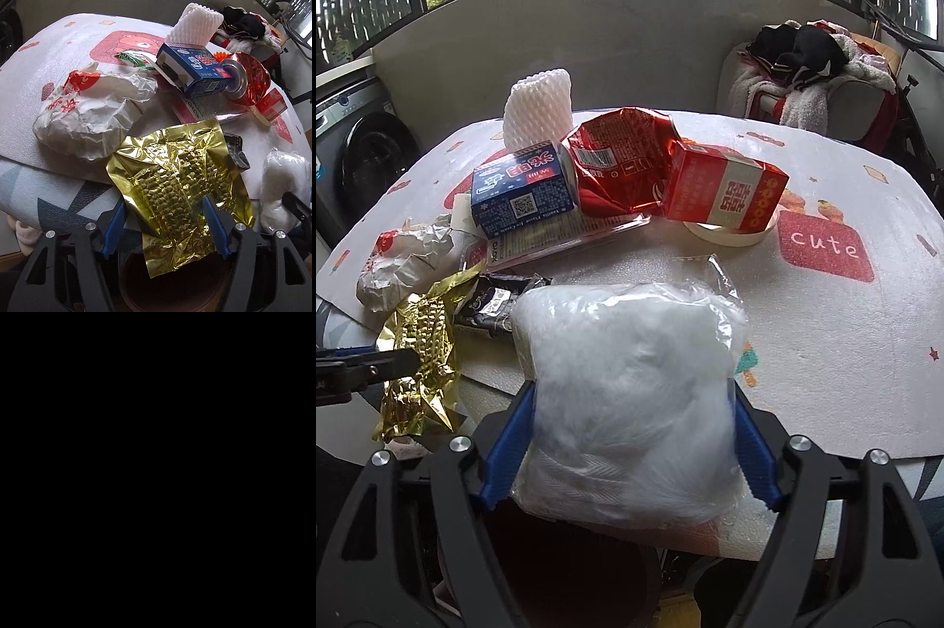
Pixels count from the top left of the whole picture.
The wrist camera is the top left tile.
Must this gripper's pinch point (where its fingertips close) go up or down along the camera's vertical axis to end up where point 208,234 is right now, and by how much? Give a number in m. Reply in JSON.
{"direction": "down", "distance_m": 0.030}

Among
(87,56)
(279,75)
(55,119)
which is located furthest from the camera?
(279,75)

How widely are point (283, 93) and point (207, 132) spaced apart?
25.66 inches

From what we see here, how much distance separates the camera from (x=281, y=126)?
266 millimetres

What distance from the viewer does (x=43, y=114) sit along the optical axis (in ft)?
0.32

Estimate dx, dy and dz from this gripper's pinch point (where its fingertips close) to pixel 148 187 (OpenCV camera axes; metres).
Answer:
(-0.014, -0.013, -0.014)

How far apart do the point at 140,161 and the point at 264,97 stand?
0.791 ft

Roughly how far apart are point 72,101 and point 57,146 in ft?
0.13

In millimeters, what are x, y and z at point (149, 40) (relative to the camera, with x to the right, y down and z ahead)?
(-18, -257, 256)

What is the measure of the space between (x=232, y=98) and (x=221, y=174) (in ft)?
0.45

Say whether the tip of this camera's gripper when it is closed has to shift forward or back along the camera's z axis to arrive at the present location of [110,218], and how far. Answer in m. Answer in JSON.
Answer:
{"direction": "back", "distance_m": 0.043}

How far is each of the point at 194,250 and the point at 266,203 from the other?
108mm

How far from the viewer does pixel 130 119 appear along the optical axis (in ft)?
0.42

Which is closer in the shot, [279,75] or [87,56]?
[87,56]

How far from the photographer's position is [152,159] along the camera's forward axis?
0.12 m

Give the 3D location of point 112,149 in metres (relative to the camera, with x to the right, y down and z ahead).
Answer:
(-0.036, -0.006, 0.120)

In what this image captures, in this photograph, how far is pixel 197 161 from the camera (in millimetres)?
129

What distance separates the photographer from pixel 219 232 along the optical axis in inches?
2.91

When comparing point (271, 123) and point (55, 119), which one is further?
point (271, 123)

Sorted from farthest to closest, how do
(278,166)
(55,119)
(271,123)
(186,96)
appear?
1. (271,123)
2. (186,96)
3. (278,166)
4. (55,119)

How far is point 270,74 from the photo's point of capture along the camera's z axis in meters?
0.92

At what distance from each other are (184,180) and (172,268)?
8.0cm

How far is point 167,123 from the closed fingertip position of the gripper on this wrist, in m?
0.09

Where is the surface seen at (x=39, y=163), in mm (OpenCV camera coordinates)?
(-116, 7, 113)

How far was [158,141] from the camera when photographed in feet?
0.44

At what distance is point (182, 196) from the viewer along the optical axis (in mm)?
116

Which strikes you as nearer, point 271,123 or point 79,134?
point 79,134
